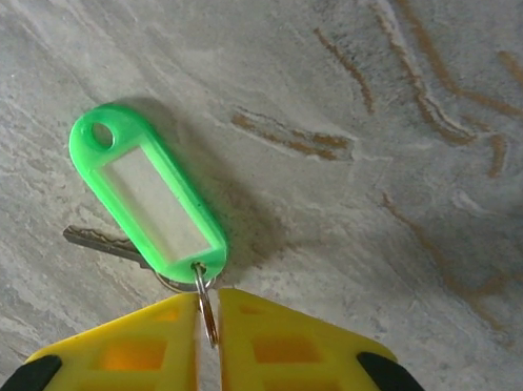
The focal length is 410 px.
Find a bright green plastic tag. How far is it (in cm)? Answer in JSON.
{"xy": [120, 155], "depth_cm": 9.2}
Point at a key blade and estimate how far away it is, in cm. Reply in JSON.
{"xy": [87, 238], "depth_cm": 10.8}
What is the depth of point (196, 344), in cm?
6.7
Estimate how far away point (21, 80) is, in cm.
9.1
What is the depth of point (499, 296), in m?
0.09
